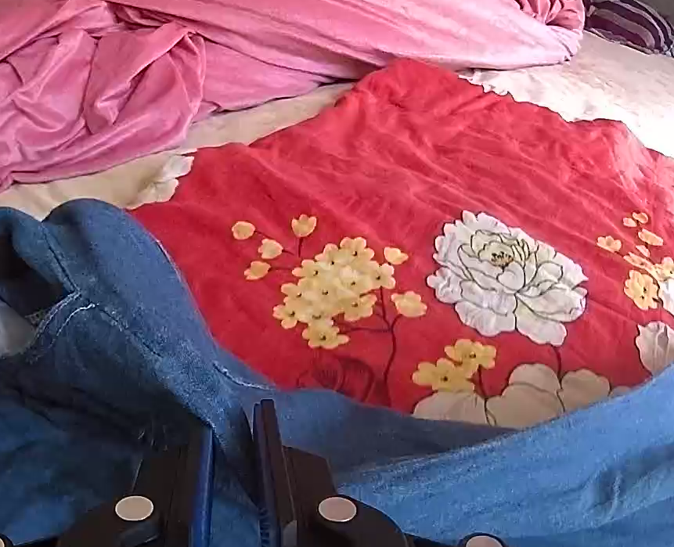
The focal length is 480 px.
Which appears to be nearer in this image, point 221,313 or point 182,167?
point 221,313

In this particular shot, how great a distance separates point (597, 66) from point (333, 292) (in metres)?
1.003

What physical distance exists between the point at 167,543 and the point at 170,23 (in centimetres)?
62.4

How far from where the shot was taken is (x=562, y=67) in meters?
0.844

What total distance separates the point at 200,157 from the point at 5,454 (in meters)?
0.292

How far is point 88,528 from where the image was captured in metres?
0.061

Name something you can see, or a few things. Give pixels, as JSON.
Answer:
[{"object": "pants", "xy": [513, 486]}]

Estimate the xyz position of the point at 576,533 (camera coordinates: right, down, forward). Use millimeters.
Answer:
(94, 92, 143)

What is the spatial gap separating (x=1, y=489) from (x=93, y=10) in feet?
1.942

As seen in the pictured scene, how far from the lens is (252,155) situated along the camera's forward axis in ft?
1.297

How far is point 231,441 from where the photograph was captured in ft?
0.383

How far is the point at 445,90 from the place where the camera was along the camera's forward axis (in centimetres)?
58.0

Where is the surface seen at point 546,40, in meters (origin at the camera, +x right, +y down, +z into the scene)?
(0.444, -0.460, 0.821)

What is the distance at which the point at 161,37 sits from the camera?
20.48 inches

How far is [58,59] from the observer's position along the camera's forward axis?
18.65 inches

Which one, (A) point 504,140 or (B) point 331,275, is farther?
(A) point 504,140

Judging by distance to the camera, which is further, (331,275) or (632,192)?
(632,192)

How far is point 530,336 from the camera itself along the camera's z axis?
0.872 feet
